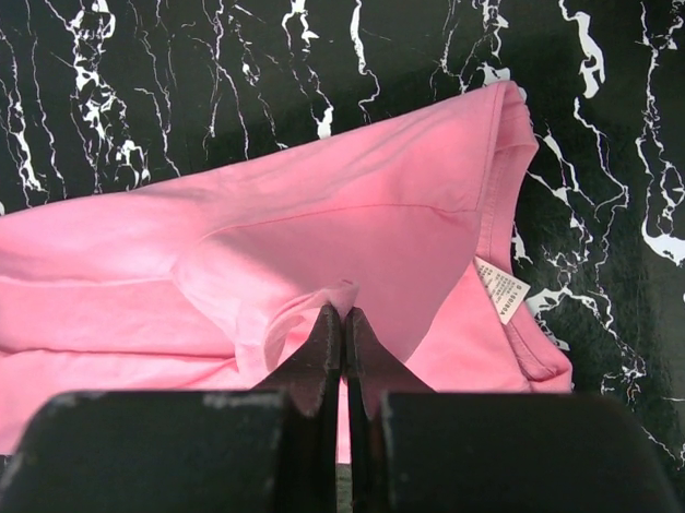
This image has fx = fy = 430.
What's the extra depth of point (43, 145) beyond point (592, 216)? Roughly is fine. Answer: Around 6 inches.
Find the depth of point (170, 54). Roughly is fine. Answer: Around 14 inches.
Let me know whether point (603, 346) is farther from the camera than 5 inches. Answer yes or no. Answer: Yes.
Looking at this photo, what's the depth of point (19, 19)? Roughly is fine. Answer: Around 16 inches.
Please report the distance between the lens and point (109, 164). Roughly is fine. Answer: Around 16 inches.
